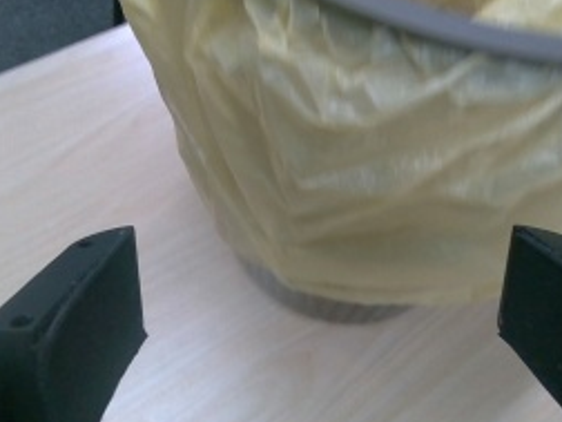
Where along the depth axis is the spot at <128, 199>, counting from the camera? 36.6 cm
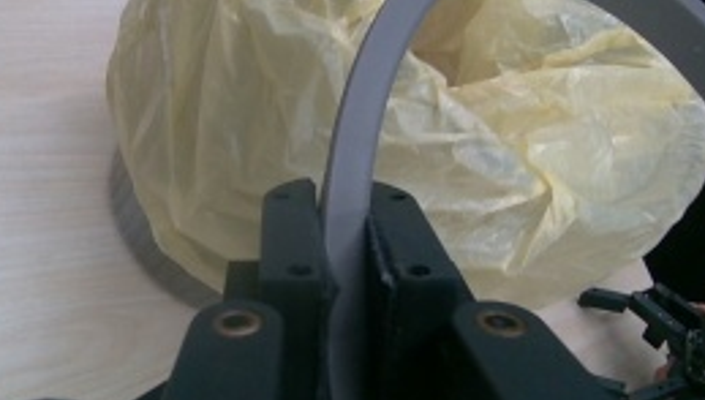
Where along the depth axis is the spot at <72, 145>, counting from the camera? 34.8 cm
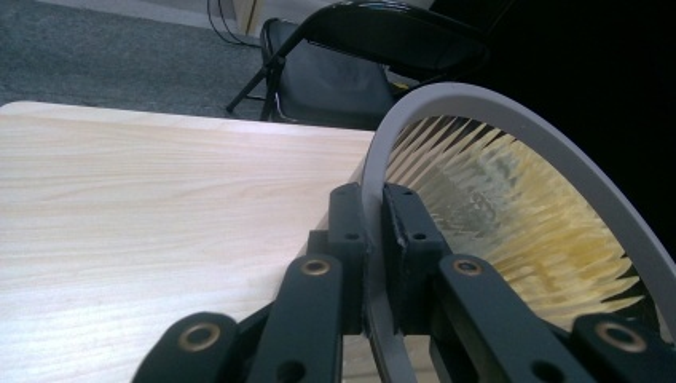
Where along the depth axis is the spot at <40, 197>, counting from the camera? 31.4 cm
